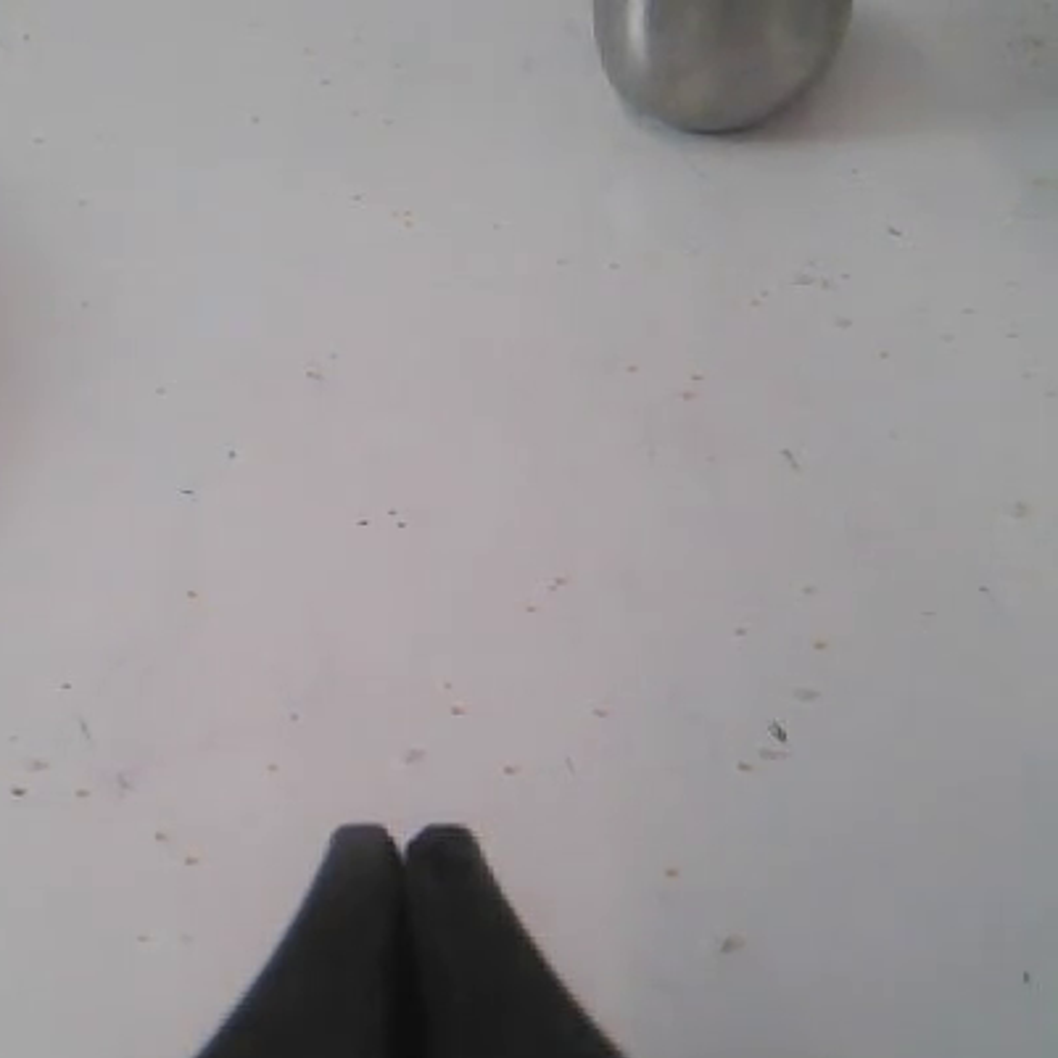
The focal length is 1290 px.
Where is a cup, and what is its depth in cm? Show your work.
Pixel: (718, 54)
Endpoints: (602, 67), (827, 67)
Span in the image = 827 − 602 = 225 px
Real span ≈ 5.8 cm
Depth = focal length × real span ÷ span in the image = 1290 × 5.8 ÷ 225 = 33.3 cm
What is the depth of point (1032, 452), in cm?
26.4
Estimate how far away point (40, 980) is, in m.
0.207
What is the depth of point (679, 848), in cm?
21.1
